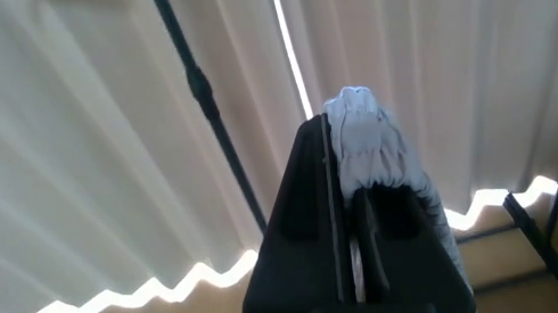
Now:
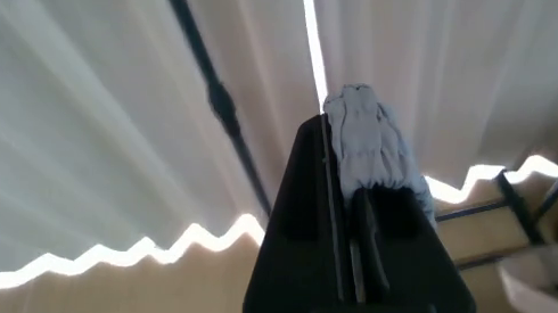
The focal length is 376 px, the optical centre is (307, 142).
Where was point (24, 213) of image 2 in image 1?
[39, 242]
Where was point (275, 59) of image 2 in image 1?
[261, 75]
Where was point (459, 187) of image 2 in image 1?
[465, 212]
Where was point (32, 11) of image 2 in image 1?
[54, 32]
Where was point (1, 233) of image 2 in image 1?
[17, 267]
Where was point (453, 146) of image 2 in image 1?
[448, 163]
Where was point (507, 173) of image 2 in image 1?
[514, 195]
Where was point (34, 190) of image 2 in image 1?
[49, 215]
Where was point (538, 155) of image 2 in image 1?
[542, 176]
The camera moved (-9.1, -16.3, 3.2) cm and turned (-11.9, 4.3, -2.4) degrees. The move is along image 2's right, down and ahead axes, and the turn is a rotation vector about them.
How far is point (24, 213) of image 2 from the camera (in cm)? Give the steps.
In image 1: (39, 242)
Lens distortion: small
With the camera's turn undone = (39, 242) rotated by (11.9, -4.3, 2.4) degrees = (1, 153)
Shift in y = 153 − 213 = -60 px
Pixels from centre = 153 − 142 = 11 px
Depth = (focal length × move down − pixels from centre × move ahead) / shift = (376 × (-16.3) − 11 × 3.2) / (-60) = (-6128.8 − 35.2) / (-60) = -6164 / (-60) = 102.7 cm
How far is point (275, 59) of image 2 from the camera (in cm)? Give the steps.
In image 1: (261, 75)
Lens distortion: small
With the camera's turn undone = (261, 75) rotated by (11.9, -4.3, 2.4) degrees = (233, -14)
Shift in y = -14 − 59 = -73 px
Pixels from centre = -14 − 142 = -156 px
Depth = (focal length × move down − pixels from centre × move ahead) / shift = (376 × (-16.3) − (-156) × 3.2) / (-73) = (-6128.8 − (-499.2)) / (-73) = -5629.6 / (-73) = 77.1 cm
